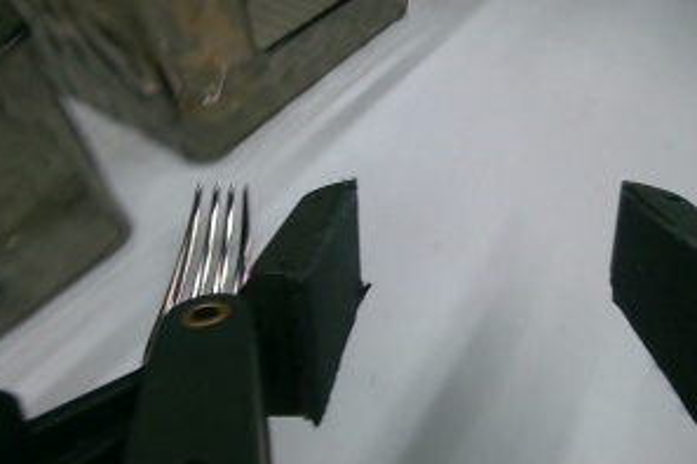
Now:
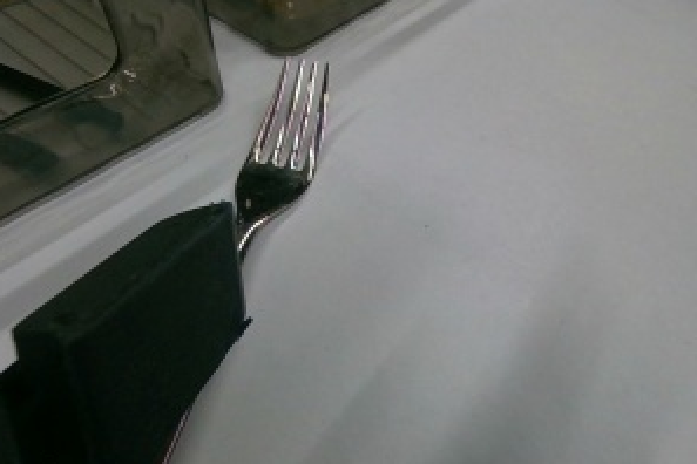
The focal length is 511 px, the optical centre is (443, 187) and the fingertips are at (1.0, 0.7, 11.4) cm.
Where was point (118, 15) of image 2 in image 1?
out of view
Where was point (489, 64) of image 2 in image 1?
[440, 143]
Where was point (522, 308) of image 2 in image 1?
out of view
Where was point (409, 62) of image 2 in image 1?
[349, 152]
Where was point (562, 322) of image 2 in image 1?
out of view
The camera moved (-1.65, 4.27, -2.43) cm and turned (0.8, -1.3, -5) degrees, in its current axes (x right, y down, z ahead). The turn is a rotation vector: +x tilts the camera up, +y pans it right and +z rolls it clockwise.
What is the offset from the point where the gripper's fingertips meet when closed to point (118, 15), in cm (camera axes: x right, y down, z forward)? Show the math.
Match in image 1: out of view, so can't triangulate
Estimated depth ≈ 14.5 cm
Right of the camera = (x − centre x) × depth / focal length = (118 − 443) × 14.5 / 511 = -9.2 cm
Down from the camera = (y − centre y) × depth / focal length = (15 − 187) × 14.5 / 511 = -4.9 cm
From the fingertips = (right, down, depth) − fingertips = (-9.2, -4.9, 14.5) − (1.0, 0.7, 11.4) = (-10.2, -5.6, 3.1) cm
Between the fingers? no
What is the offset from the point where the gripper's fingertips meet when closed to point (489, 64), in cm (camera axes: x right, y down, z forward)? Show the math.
Match in image 1: (440, 143)
Lens distortion: small
With the camera's turn undone = (440, 143) rotated by (-0.8, 1.3, 5) degrees = (455, 151)
Parallax in y = 151 − 64 = 87 px
Pixels from centre = 151 − 187 = -36 px
Depth = (focal length × move down − pixels from centre × move ahead) / parallax = (511 × 4.27 − (-36) × (-2.43)) / 87 = (2181.97 − 87.48) / 87 = 2094.49 / 87 = 24.1 cm
Right of the camera = (x − centre x) × depth / focal length = (489 − 443) × 24.1 / 511 = 2.2 cm
Down from the camera = (y − centre y) × depth / focal length = (64 − 187) × 24.1 / 511 = -5.8 cm
From the fingertips = (right, down, depth) − fingertips = (2.2, -5.8, 24.1) − (1.0, 0.7, 11.4) = (1.2, -6.5, 12.7) cm
Between the fingers? no
